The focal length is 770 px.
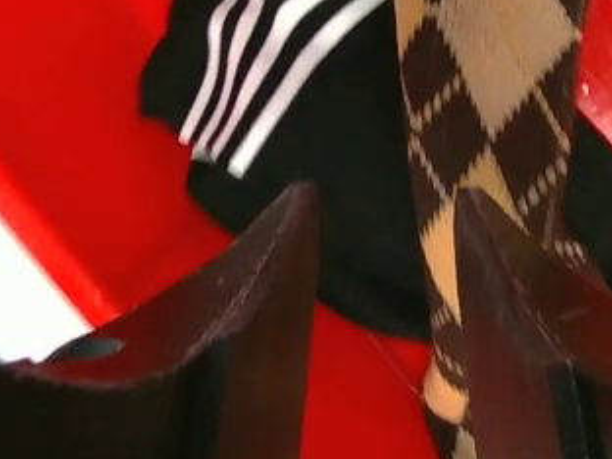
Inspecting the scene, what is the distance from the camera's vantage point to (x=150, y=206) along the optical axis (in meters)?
0.236

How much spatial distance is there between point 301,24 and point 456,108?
0.053 metres

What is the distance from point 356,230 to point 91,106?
8.8cm

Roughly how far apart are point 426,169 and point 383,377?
0.277ft

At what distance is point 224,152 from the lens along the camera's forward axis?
0.787 feet

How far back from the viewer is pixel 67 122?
0.228 m

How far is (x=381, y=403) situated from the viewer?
0.259 meters

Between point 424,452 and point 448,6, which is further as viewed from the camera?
point 424,452

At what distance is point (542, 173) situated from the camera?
192mm

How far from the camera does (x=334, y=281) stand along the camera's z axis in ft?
0.794

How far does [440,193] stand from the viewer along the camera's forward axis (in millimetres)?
211

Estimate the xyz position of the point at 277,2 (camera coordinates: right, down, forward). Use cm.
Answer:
(-0.7, -6.6, 21.9)

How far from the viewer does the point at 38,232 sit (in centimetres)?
21.8

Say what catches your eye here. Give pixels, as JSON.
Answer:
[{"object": "argyle sock", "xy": [505, 32]}]

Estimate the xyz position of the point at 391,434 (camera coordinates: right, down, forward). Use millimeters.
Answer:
(30, 68, 257)

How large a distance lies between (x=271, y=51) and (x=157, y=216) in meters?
0.060
